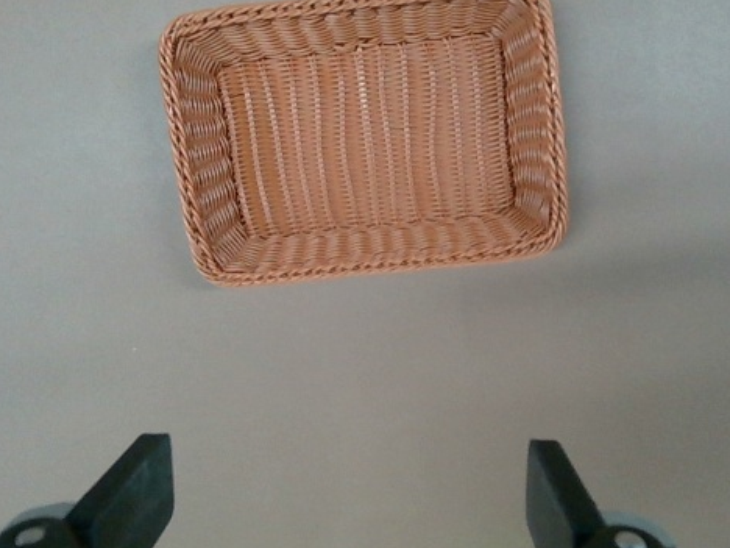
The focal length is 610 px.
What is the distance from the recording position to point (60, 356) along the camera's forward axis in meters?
0.656

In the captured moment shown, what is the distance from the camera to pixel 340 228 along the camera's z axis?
612 millimetres

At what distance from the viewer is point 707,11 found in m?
0.554

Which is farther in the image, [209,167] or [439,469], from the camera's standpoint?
[439,469]

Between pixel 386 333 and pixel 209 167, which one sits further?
pixel 386 333

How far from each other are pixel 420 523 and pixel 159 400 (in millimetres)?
312

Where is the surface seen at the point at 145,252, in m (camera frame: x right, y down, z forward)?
(-0.225, -0.023, 0.629)

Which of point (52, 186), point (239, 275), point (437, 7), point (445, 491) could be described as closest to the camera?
point (437, 7)

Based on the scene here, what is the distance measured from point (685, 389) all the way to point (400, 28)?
470 mm

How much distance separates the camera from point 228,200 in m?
0.605

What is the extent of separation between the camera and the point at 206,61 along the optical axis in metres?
0.571

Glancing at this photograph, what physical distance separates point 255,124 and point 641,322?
44.2cm

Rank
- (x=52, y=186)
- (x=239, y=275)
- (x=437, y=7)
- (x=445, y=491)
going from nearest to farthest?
(x=437, y=7), (x=239, y=275), (x=52, y=186), (x=445, y=491)

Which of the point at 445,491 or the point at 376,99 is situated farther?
the point at 445,491

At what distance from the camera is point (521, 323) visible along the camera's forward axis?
622 millimetres

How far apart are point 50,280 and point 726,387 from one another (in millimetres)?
716

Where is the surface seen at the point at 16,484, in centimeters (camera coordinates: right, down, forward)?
(-38.3, 23.1, 68.7)

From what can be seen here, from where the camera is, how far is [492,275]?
614mm

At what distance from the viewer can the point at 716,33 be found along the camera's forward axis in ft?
1.829

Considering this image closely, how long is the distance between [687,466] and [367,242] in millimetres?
420

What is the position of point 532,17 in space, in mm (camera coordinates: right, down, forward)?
(146, -223, 510)

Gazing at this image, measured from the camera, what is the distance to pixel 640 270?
605mm

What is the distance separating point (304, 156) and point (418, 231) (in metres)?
0.135
